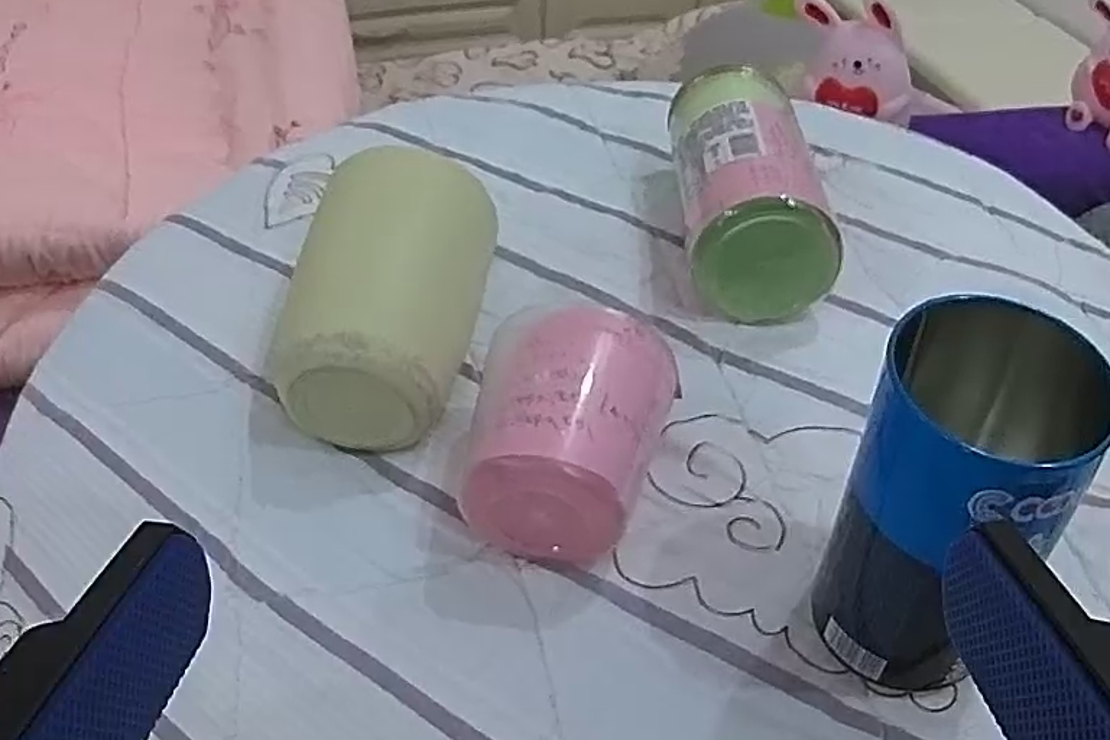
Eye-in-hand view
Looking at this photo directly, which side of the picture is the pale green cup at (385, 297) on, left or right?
Left.

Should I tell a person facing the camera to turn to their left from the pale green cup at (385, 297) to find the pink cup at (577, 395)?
Yes.

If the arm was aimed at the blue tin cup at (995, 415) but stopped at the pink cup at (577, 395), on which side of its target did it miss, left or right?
Left.

